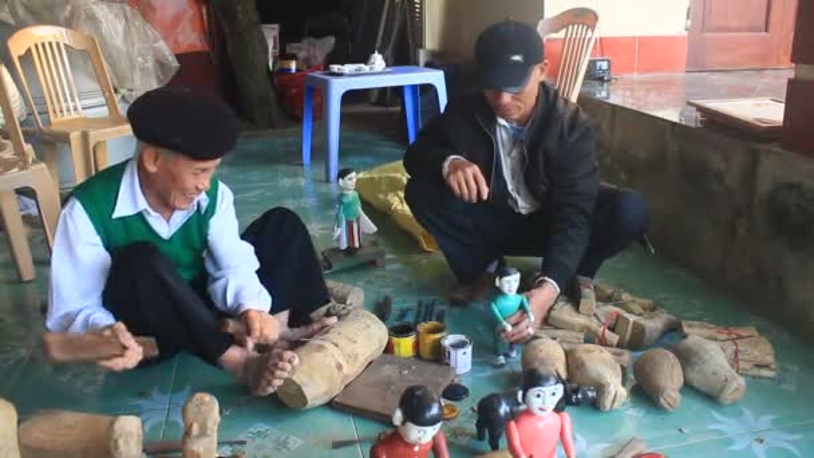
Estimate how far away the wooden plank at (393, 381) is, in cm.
159.4
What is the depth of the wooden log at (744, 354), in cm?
168.8
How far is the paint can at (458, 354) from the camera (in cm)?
167.6
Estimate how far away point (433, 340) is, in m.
1.738
